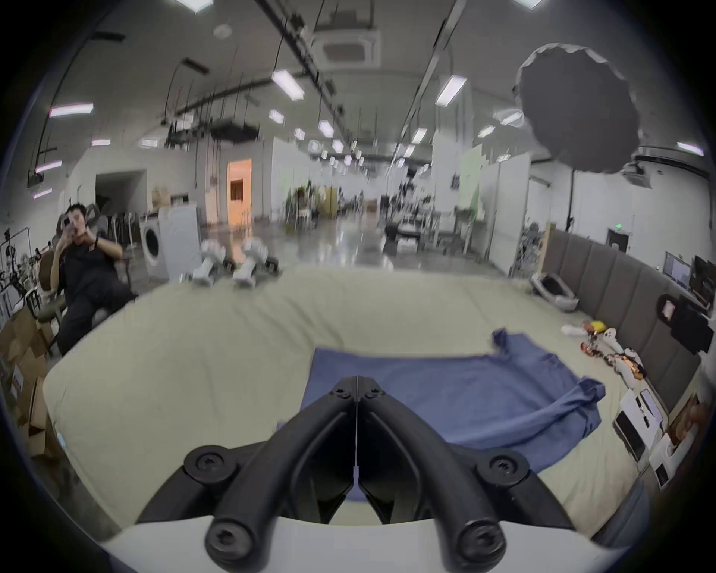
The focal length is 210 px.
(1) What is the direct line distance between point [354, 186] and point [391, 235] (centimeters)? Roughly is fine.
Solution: About 358cm, straight-line.
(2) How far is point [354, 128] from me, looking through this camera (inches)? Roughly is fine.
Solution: 242in or so.
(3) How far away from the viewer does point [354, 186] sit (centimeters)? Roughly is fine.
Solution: The camera is 665cm from point [354, 186].
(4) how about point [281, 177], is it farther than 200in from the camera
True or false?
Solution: true
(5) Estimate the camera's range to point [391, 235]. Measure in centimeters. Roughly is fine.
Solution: Depth: 410cm.
